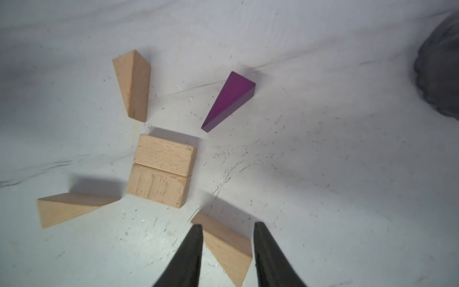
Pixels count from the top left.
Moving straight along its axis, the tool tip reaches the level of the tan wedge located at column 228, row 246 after 1.0 in.
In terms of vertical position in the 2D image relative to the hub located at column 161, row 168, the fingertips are further down.
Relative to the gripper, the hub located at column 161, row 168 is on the left.
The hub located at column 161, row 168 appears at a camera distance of 6.6 in.
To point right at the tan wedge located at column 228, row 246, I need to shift 0.0 in to the right and 2.0 in down.
